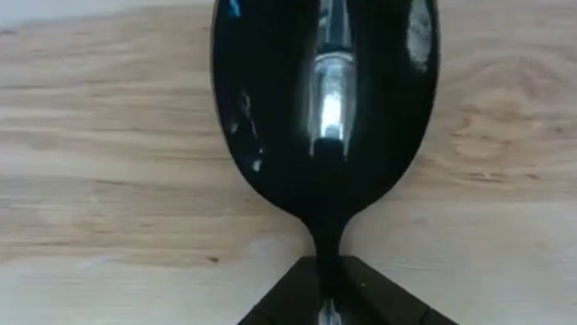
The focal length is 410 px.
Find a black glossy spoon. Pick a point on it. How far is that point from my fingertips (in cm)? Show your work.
Where the fingertips would meet: pixel (333, 275), depth: about 11.0 cm
Black glossy spoon: pixel (325, 75), depth: about 8.7 cm
Forward = object depth - fingertip depth = 8.7 - 11.0 = -2.3 cm
Right of the fingertips: about -0.4 cm
Down from the fingertips: about -4.6 cm
Distance = sqrt(forward^2 + right^2 + down^2) = sqrt((-2.3)^2 + (-0.4)^2 + (-4.6)^2) = 5.2 cm
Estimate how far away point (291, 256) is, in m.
0.11
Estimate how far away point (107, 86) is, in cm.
9.6
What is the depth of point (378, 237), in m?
0.11
